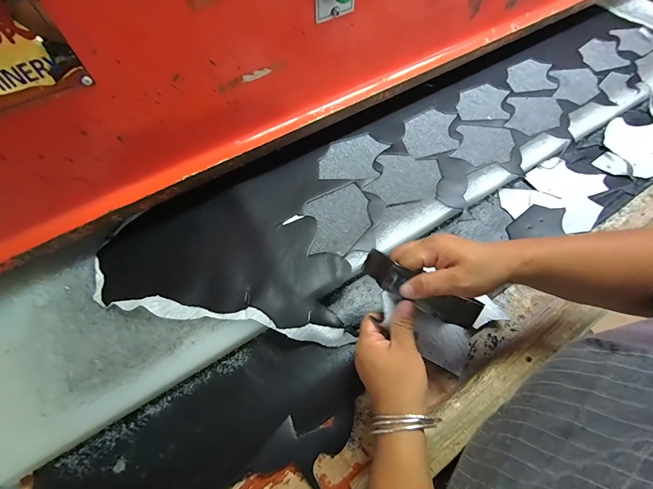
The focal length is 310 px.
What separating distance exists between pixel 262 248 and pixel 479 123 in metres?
0.476

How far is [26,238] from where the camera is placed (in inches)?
14.82

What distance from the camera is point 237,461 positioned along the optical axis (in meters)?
0.351

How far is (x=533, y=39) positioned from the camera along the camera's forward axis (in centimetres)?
69.7

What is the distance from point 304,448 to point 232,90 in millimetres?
446

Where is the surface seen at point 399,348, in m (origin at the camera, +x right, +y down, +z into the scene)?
(0.074, 0.105, 0.315)

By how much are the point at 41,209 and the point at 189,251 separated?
17.3 cm

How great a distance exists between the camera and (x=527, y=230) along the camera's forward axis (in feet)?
1.681

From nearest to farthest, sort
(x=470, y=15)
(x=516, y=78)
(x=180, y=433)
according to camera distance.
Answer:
(x=180, y=433) → (x=470, y=15) → (x=516, y=78)

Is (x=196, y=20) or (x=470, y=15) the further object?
(x=470, y=15)

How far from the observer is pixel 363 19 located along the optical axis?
1.446 feet

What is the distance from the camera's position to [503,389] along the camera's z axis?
1.152 feet

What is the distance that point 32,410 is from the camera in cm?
35.1

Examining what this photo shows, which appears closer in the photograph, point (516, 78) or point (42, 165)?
point (42, 165)

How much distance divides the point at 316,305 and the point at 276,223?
0.468ft

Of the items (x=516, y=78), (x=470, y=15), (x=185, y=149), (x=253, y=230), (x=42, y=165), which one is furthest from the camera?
(x=516, y=78)

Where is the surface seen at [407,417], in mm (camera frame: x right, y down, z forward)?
(72, 156, 281)

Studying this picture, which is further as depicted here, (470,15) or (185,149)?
(470,15)

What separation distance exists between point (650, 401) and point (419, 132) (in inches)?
20.21

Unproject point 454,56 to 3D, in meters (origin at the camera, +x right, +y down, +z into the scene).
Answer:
(0.239, -0.353, 0.585)

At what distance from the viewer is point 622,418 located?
0.172 meters

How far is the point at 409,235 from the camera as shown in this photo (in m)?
0.478

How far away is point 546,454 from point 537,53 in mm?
834
